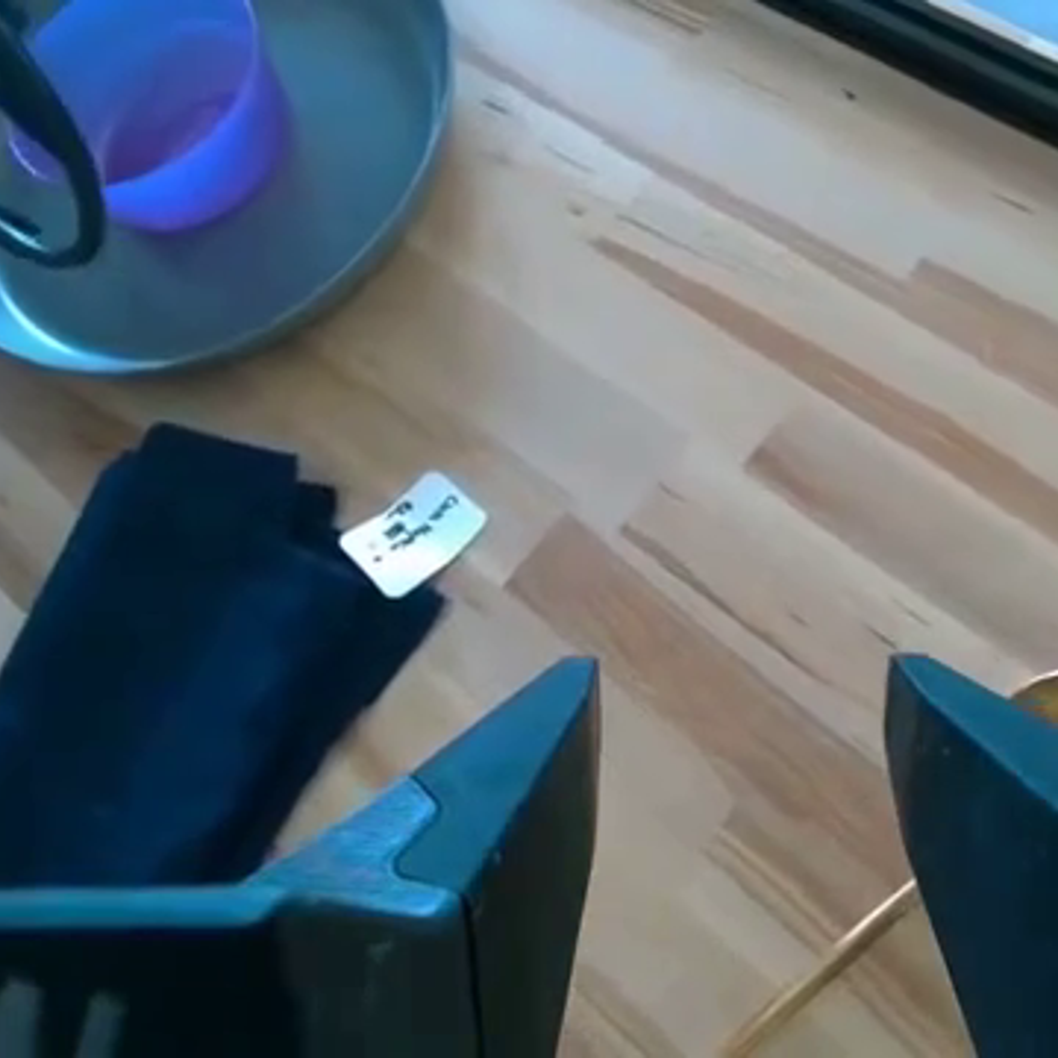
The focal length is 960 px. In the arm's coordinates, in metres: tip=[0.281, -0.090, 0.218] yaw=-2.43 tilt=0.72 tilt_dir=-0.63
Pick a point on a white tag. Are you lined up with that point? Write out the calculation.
White tag: at (407, 536)
Where the gripper would land if it went straight down: (826, 809)
Offset right in the picture ≈ -0.157 m
Offset up in the picture ≈ 0.105 m
Picture right, in the arm's axes = (cos(yaw), sin(yaw)) = (cos(-2.43), sin(-2.43)) = (-0.757, -0.653)
Picture up, in the arm's axes = (-sin(yaw), cos(yaw)) = (0.653, -0.757)
Move = offset right * picture right + offset up * picture up = -0.157 * (-0.757, -0.653) + 0.105 * (0.653, -0.757) = (0.187, 0.023) m
Goal = tip + move = (0.281, -0.090) + (0.187, 0.023) = (0.468, -0.067) m
Length of the move = sqrt(0.187^2 + 0.023^2) = 0.188 m
Lined up (within 0.02 m)? 0.188 >= 0.02, so no
